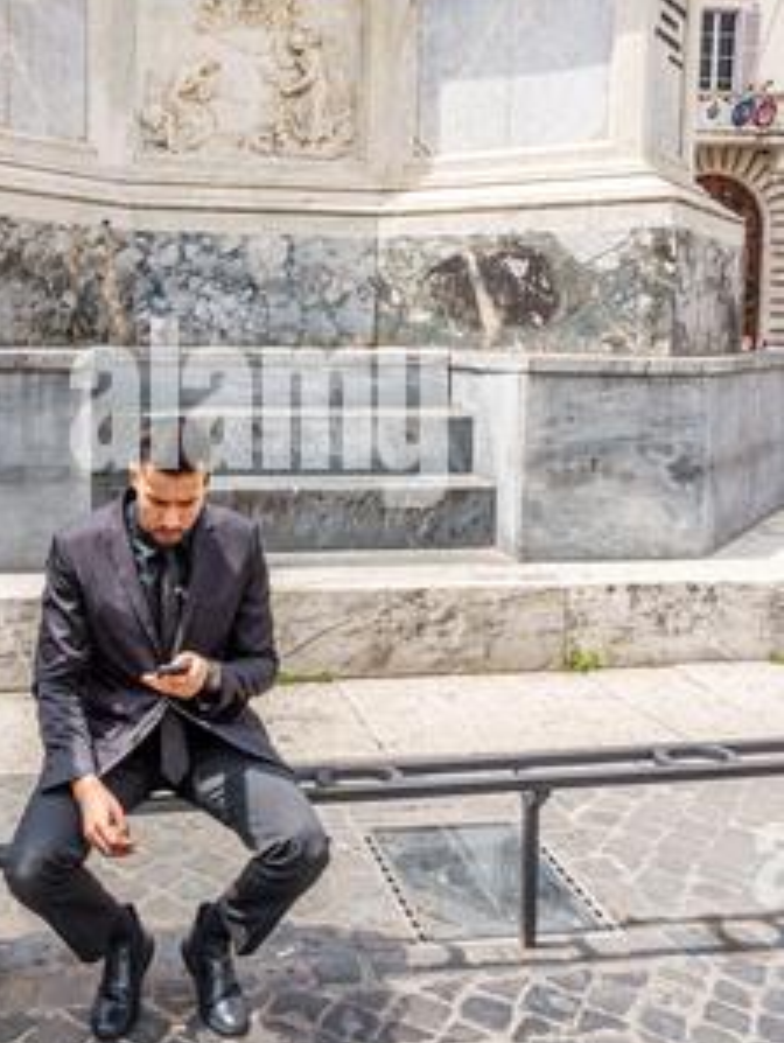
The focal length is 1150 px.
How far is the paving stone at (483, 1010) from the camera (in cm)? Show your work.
Endpoints: (460, 1011), (513, 1011)
Physical size ~ 13.4 cm
Size in pixels = 513 - 460 = 53 px
Depth = focal length * physical size / size in pixels = 1150 * 13.4 / 53 = 290.8 cm
